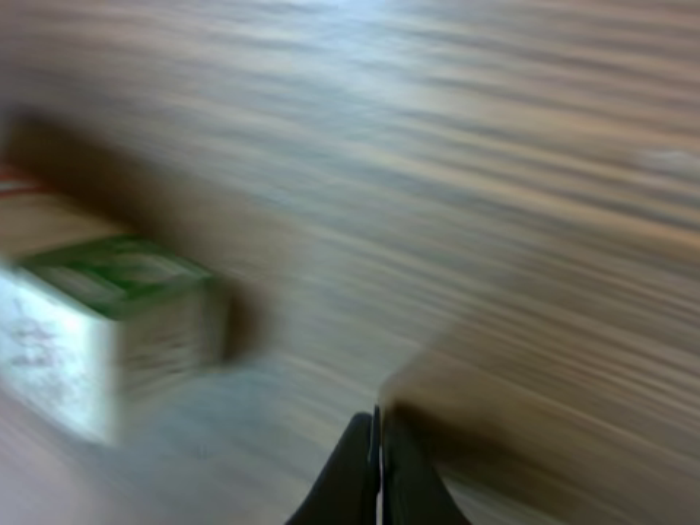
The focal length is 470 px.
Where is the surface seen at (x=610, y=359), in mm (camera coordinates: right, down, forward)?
(42, 16, 73)

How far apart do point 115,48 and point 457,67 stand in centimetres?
7.9

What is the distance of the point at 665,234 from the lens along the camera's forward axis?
0.065 metres

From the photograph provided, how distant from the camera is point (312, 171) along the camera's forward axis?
91 millimetres

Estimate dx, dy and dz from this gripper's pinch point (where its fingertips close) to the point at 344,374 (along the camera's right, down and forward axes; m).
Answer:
(-0.007, -0.011, 0.006)

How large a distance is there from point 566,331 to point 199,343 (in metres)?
0.077

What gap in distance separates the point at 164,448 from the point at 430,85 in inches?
4.94

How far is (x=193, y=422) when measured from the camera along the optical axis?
0.131m

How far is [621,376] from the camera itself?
0.073 meters

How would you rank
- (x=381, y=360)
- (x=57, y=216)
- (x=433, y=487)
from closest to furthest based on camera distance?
(x=433, y=487) → (x=381, y=360) → (x=57, y=216)

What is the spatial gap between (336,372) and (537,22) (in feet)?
0.244

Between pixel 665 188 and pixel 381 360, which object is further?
pixel 381 360

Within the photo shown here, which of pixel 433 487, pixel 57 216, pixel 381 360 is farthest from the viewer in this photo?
pixel 57 216

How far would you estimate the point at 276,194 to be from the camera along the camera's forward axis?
9.7 centimetres

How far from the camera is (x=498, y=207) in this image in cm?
7.6

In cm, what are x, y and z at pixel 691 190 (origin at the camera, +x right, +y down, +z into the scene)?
(4.7, -1.0, 6.2)

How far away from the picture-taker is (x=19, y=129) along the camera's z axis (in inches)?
5.28

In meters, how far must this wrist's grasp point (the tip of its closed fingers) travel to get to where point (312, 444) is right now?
0.023

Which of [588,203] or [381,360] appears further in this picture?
[381,360]

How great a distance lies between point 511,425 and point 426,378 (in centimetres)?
1.7

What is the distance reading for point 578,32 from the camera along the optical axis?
0.210 ft

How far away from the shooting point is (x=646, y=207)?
0.065 metres

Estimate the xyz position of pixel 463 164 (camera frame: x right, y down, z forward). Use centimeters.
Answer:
(1.9, -1.6, 7.7)

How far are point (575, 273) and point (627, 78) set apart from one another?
29mm

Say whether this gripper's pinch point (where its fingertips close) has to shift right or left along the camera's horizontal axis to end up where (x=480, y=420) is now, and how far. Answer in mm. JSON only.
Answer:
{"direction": "right", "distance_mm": 19}

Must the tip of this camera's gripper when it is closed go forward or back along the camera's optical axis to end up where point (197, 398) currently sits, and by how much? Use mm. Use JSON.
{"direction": "forward", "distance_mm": 33}

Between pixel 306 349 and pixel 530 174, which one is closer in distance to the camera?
pixel 530 174
